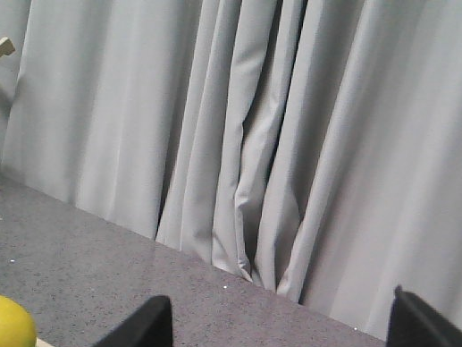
For the fingers to line up with the lemon at x=12, y=333, the hand should shift 0.24 m left.
The remaining forward travel before the fingers are even with the lemon at x=12, y=333 is 0.23 m.
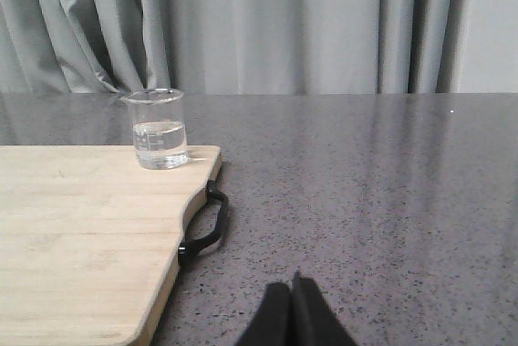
For the fingers to line up with the black handle at x=207, y=224, the hand should shift 0.06 m left.
The remaining forward travel before the fingers are even with the black handle at x=207, y=224 is 0.21 m.
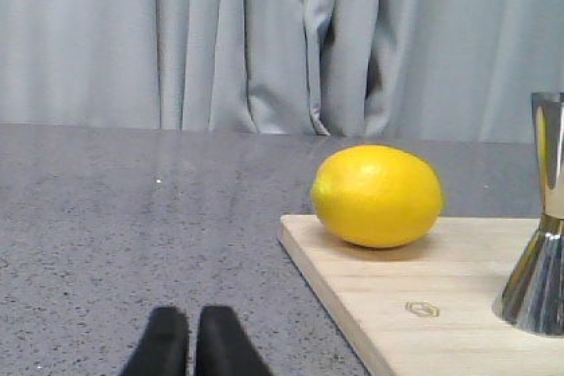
For the fingers to line up with the jigger at x=557, y=215, the hand should shift 0.18 m right.
The remaining forward travel before the fingers are even with the jigger at x=557, y=215 is 0.20 m.
